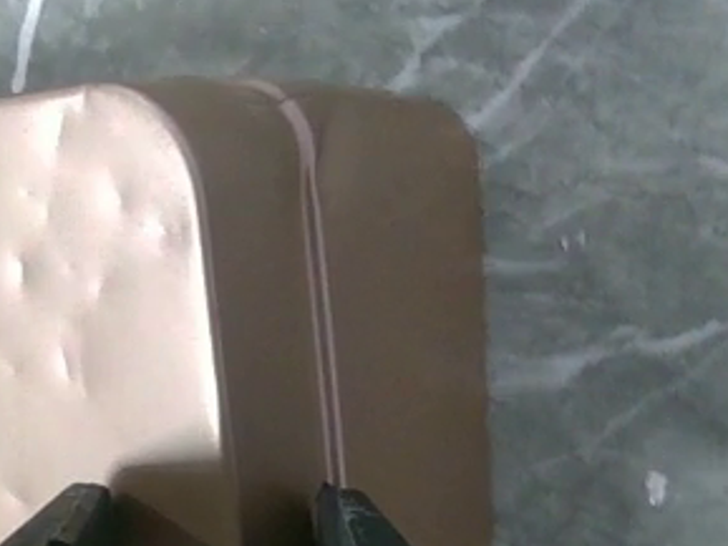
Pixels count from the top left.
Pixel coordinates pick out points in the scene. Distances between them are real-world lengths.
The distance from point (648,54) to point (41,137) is 94 mm.
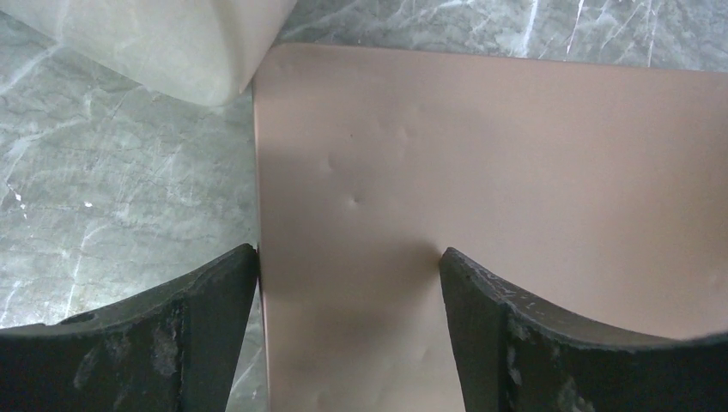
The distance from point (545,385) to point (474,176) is 103 mm.
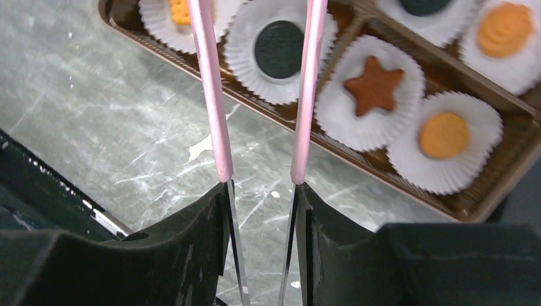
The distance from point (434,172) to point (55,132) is 358 mm.
